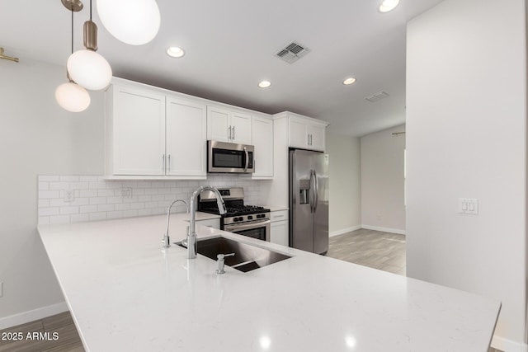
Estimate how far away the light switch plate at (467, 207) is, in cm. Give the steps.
Edge pixels: (458, 206), (478, 206)
True span: about 15.4 cm
Span in the image = 478 - 458 = 20 px
Focal length: about 260 px
Distance from the camera = focal length * true span / span in the image = 260 * 15.4 / 20 = 200.2 cm
